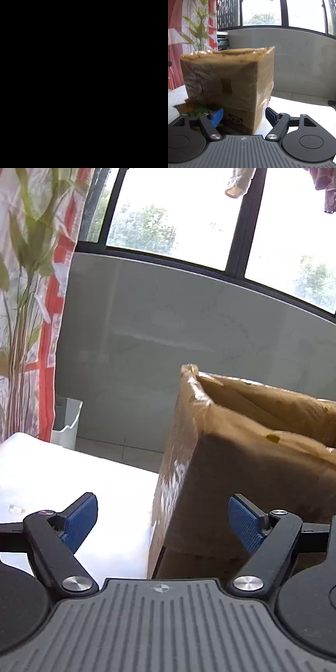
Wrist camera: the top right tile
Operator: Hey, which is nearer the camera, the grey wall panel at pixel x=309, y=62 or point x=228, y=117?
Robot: The closer one is point x=228, y=117.
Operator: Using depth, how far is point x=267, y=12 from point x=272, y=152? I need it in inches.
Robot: The distance is about 67.8 inches.
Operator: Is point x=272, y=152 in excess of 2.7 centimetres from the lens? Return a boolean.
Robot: true
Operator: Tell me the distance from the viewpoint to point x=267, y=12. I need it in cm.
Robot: Roughly 124.4 centimetres from the viewpoint.
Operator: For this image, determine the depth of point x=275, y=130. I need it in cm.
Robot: 6.5 centimetres from the camera.
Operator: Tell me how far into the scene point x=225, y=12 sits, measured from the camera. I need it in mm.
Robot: I'd estimate 1414 millimetres.
